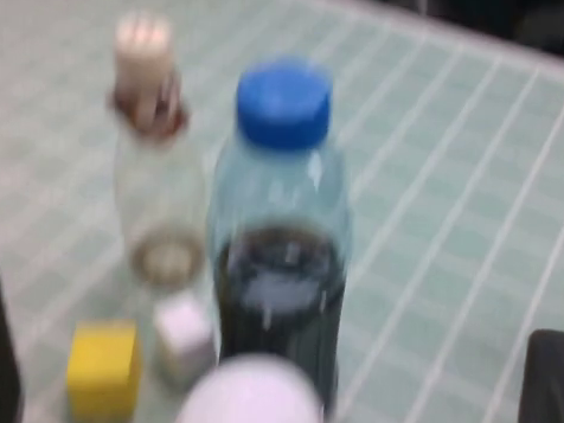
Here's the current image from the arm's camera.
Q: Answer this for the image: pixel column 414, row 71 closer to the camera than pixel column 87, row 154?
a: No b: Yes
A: a
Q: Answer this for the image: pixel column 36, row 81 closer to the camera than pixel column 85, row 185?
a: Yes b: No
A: b
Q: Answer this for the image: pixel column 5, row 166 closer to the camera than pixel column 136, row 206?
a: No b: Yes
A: a
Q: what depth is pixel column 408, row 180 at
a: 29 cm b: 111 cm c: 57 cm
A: c
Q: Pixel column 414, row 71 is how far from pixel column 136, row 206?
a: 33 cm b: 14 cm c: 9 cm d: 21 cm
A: a
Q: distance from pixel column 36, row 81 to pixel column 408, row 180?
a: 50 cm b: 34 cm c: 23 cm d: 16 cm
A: b
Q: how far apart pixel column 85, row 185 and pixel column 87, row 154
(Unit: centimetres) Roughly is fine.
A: 4 cm
